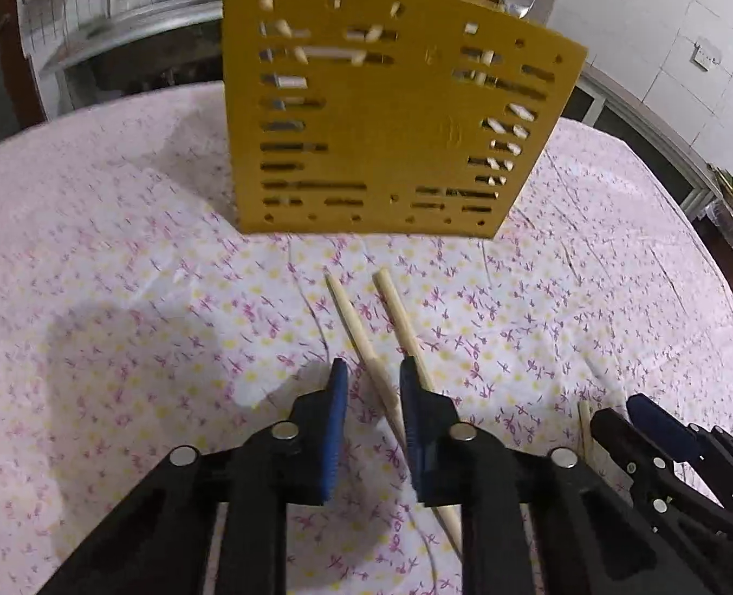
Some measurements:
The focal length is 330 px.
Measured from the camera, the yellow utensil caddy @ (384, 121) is thirteen centimetres away.
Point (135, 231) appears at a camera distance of fifteen centimetres.
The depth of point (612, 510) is five centimetres.
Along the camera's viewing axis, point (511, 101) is twelve centimetres out.
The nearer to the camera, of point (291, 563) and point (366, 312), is point (291, 563).
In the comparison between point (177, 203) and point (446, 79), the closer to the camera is point (446, 79).
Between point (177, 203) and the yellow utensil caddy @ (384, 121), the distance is thirteen centimetres.
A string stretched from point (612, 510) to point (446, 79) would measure fifteen centimetres.
